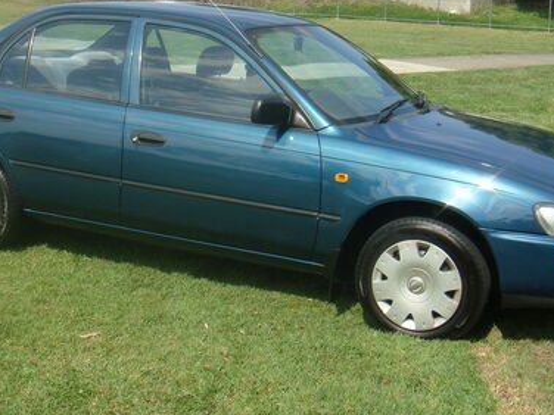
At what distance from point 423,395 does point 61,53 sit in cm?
307

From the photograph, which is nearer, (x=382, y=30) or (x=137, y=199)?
(x=137, y=199)

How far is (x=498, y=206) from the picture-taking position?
4692mm

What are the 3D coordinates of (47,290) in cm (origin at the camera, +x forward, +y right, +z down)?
(544, -129, 47)

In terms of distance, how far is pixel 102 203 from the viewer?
220 inches

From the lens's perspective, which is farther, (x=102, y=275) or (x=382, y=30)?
(x=382, y=30)

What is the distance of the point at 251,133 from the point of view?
16.9 feet

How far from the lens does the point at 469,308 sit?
4.78 meters

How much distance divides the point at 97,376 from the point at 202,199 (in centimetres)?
125

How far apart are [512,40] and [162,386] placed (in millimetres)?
21522

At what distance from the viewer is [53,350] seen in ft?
15.3

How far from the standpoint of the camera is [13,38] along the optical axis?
601 centimetres

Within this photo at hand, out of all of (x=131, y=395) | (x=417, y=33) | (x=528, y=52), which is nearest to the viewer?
(x=131, y=395)

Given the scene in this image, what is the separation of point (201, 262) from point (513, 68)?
10920 mm

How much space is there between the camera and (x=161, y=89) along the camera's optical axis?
5511 millimetres

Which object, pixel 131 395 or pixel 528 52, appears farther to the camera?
pixel 528 52

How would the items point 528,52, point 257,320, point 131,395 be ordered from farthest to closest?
point 528,52, point 257,320, point 131,395

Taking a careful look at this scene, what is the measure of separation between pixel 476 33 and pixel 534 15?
5.31 m

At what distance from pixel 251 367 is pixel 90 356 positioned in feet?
2.52

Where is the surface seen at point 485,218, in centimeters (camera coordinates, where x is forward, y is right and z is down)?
(470, 101, 5)

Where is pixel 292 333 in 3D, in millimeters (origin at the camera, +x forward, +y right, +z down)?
(4958, 78, 642)

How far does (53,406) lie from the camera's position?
13.5 feet

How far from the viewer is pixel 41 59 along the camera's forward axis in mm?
5904
